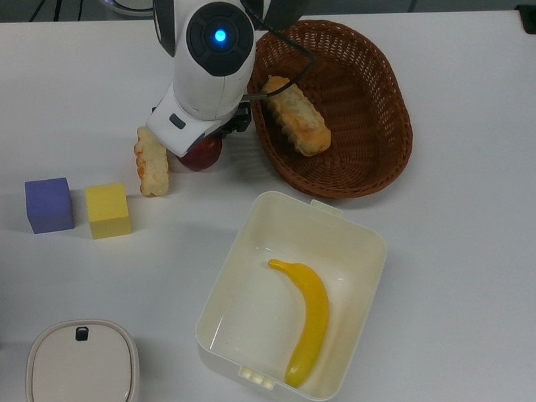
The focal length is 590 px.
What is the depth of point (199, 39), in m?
0.59
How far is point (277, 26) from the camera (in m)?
0.68
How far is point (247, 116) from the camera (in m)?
0.84
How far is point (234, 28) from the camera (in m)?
0.59
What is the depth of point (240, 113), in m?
0.84
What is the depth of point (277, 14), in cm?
65.6
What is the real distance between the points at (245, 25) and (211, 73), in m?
0.06
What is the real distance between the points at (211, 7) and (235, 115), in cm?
26.6
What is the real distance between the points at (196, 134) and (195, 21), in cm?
16.5
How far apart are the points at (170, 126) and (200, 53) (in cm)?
15.2
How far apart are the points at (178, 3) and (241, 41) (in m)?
0.09
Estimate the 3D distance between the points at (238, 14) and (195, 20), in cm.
4.4
